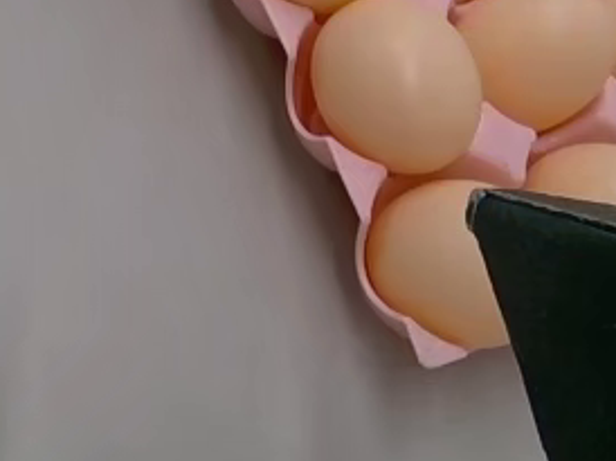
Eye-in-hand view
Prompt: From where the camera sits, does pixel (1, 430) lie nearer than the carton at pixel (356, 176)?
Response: Yes

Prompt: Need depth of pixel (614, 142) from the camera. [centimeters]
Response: About 25.5 cm

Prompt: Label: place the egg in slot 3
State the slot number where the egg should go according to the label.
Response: Slot 3

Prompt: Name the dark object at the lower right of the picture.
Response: It looks like a dark finger or jaw of the gripper.

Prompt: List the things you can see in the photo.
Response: Several eggs in a pink carton on a grey surface, with a dark gripper finger at the edge.

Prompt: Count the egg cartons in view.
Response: One

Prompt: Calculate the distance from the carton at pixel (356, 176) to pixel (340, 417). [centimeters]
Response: About 5.8 cm

